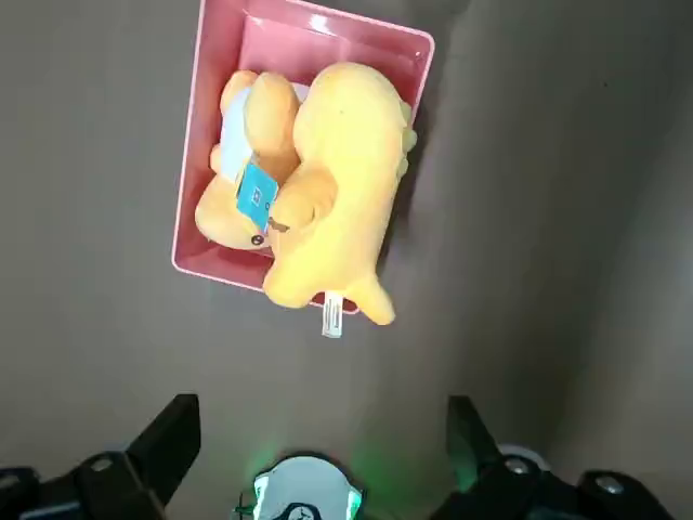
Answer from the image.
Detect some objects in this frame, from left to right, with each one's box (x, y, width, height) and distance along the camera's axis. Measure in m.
- pink plastic bin: [172, 0, 262, 290]; 0.521 m
- yellow plush toy: [195, 70, 104, 179]; 0.420 m
- yellow plush toy: [263, 63, 153, 262]; 0.392 m

